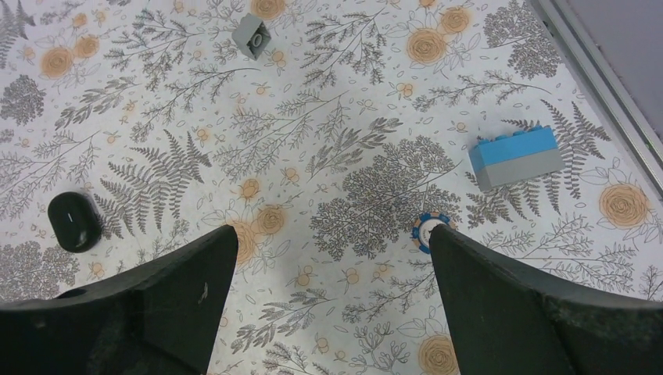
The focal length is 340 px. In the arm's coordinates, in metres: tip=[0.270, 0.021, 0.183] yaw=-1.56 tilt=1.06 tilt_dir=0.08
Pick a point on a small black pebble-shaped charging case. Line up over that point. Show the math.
Small black pebble-shaped charging case: pixel (77, 226)
Where the gripper would land: (359, 243)
Offset right in the image ~ -0.283 m
Offset up in the image ~ 0.017 m
Image right, in the arm's axes = (cos(yaw), sin(yaw)) = (cos(-1.56), sin(-1.56)) = (0.011, -1.000)
Image up, in the arm's axes = (-sin(yaw), cos(yaw)) = (1.000, 0.011)
Move = offset right * image right + offset up * image up = -0.283 * (0.011, -1.000) + 0.017 * (1.000, 0.011) = (0.014, 0.283) m
Target = tip + move = (0.270, 0.021) + (0.014, 0.283) = (0.284, 0.304) m
Length of the move = sqrt(0.014**2 + 0.283**2) = 0.283 m
Already lined up (within 0.02 m)? 0.283 >= 0.02, so no
